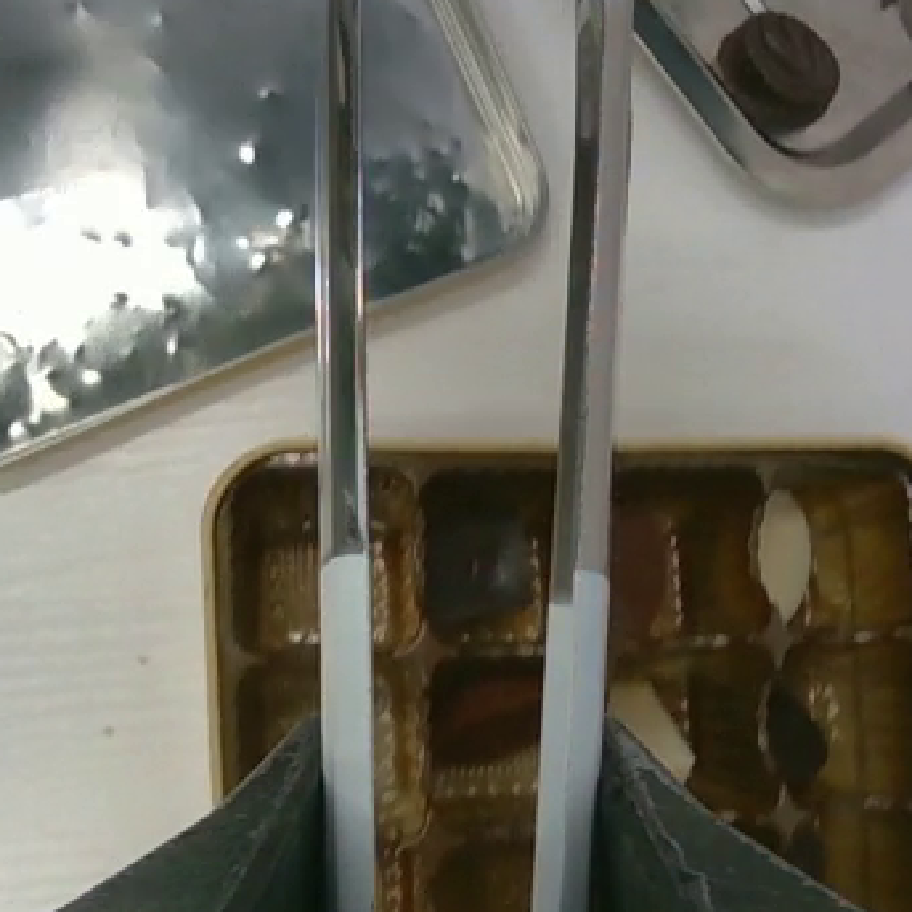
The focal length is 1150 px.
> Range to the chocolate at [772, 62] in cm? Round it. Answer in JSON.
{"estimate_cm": 32}
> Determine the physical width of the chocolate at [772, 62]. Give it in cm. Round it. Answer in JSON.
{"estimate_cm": 3}
